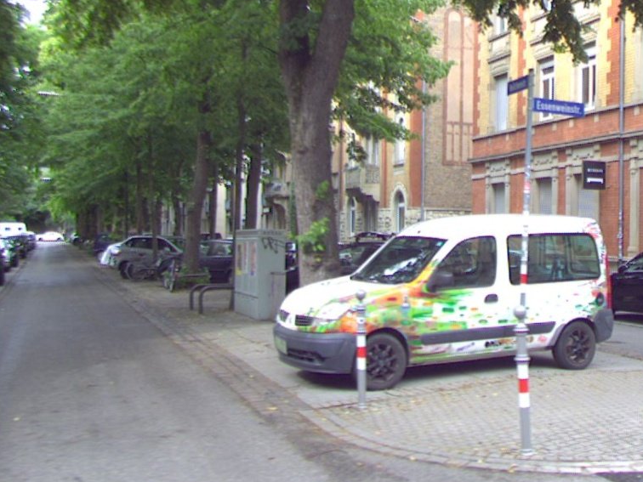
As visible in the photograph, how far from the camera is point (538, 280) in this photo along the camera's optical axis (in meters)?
9.19

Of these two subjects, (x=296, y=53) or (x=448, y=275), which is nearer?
(x=448, y=275)

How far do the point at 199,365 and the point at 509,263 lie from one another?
402cm

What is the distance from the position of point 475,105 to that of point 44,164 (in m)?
17.0

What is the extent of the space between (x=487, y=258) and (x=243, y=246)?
7.76 meters

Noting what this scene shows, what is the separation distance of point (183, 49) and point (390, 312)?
35.4ft

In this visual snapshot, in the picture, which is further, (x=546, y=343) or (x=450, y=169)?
(x=450, y=169)

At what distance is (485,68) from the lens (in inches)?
1211

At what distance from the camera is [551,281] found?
368 inches

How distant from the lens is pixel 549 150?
26.3 meters

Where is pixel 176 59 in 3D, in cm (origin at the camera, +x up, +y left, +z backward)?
(324, 262, -1604)

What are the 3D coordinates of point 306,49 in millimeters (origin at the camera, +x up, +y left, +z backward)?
(2589, 175, -11940)

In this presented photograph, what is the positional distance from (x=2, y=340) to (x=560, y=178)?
17.5 m

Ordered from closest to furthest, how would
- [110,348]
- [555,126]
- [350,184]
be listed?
[110,348], [555,126], [350,184]

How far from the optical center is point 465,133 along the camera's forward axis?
38.1 meters

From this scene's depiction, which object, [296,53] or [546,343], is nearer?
[546,343]

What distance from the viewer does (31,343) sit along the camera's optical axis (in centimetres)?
1344

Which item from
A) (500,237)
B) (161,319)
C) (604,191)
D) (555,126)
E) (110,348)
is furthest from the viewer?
(555,126)

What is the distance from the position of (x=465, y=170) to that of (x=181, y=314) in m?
23.2

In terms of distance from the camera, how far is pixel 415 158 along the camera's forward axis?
3742cm

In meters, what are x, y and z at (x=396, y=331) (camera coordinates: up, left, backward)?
(-0.91, -0.81, -8.81)

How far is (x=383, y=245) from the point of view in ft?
32.5

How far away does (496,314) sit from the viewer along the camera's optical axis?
9.03m
